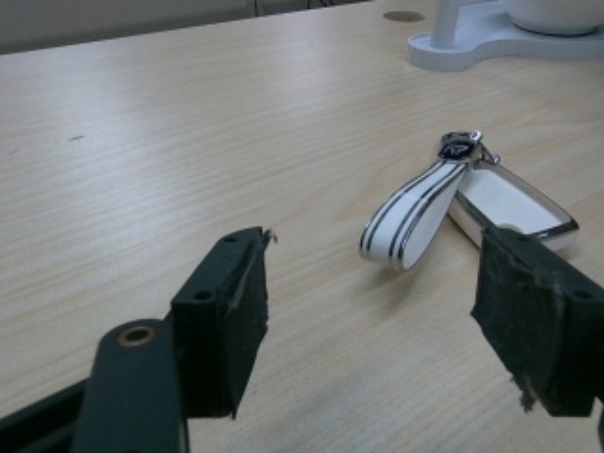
how far between the spot at 242,201 and the white strap seen at 412,219
Options: 90 mm | 63 mm
Answer:
90 mm
Estimate how far the spot at 580,335 lies from the white car key fob seen at 512,204 in the physical scene.
Options: 410 mm | 227 mm | 126 mm
Answer:
126 mm
Tell me the distance from the viewpoint to the white strap seen at 412,219.
Options: 270 mm | 154 mm
Answer:
154 mm
More than 200 mm between the camera and the spot at 284,23?
Options: No | Yes
Answer:
Yes
What distance is there between the spot at 204,248 and the spot at 280,282?
Options: 23 mm | 40 mm | 70 mm | 14 mm
Answer:
40 mm
The spot at 284,23 is how far from the spot at 484,157?
Options: 682 mm | 82 mm | 336 mm | 166 mm
Answer:
336 mm
From the camera's point of view, how much farther is the spot at 242,201 than the white car key fob seen at 512,204?
Answer:
32 mm
How much farther away does the spot at 484,157 sit than the spot at 580,335?
Options: 139 mm | 205 mm
Answer:
139 mm
